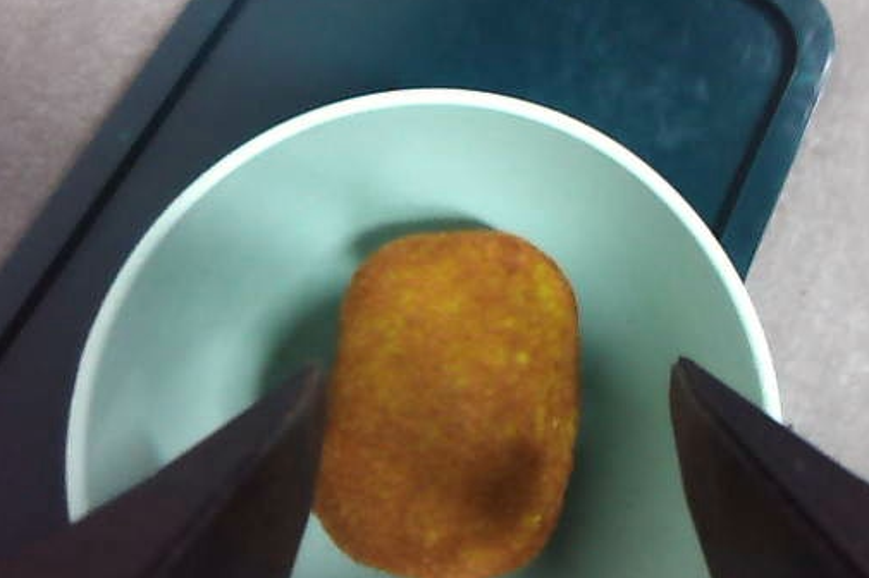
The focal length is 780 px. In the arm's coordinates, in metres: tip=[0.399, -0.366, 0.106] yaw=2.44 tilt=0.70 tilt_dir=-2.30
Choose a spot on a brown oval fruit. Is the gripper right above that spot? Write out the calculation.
Brown oval fruit: pixel (449, 425)
Spot straight below the gripper: (504, 399)
Gap right in the picture: about -0.010 m
Gap up in the picture: about -0.005 m
Picture right, in the arm's axes = (cos(yaw), sin(yaw)) = (cos(2.44), sin(2.44)) = (-0.764, 0.645)
Picture up, in the arm's axes = (-sin(yaw), cos(yaw)) = (-0.645, -0.764)
Move = gap right * picture right + gap up * picture up = -0.010 * (-0.764, 0.645) + (-0.005) * (-0.645, -0.764) = (0.011, -0.003) m
New position = tip + move = (0.399, -0.366) + (0.011, -0.003) = (0.410, -0.369) m
Length of the move = sqrt(0.011^2 + (-0.003)^2) = 0.011 m
Lined up (within 0.02 m)? 0.011 < 0.02, so yes
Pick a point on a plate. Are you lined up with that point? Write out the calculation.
Plate: pixel (627, 282)
Spot straight below the gripper: (504, 399)
Gap right in the picture: about 0.026 m
Gap up in the picture: about 0.025 m
Picture right, in the arm's axes = (cos(yaw), sin(yaw)) = (cos(2.44), sin(2.44)) = (-0.764, 0.645)
Picture up, in the arm's axes = (-sin(yaw), cos(yaw)) = (-0.645, -0.764)
Move = gap right * picture right + gap up * picture up = 0.026 * (-0.764, 0.645) + 0.025 * (-0.645, -0.764) = (-0.036, -0.002) m
New position = tip + move = (0.399, -0.366) + (-0.036, -0.002) = (0.363, -0.368) m
Length of the move = sqrt((-0.036)^2 + (-0.002)^2) = 0.036 m
Lined up (within 0.02 m)? 0.036 >= 0.02, so no
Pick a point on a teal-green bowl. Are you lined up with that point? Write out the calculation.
Teal-green bowl: pixel (198, 319)
Spot straight below the gripper: (504, 399)
Gap right in the picture: about -0.061 m
Gap up in the picture: about 0.016 m
Picture right, in the arm's axes = (cos(yaw), sin(yaw)) = (cos(2.44), sin(2.44)) = (-0.764, 0.645)
Picture up, in the arm's axes = (-sin(yaw), cos(yaw)) = (-0.645, -0.764)
Move = gap right * picture right + gap up * picture up = -0.061 * (-0.764, 0.645) + 0.016 * (-0.645, -0.764) = (0.036, -0.052) m
New position = tip + move = (0.399, -0.366) + (0.036, -0.052) = (0.435, -0.418) m
Length of the move = sqrt(0.036^2 + (-0.052)^2) = 0.063 m
Lined up (within 0.02 m)? 0.063 >= 0.02, so no
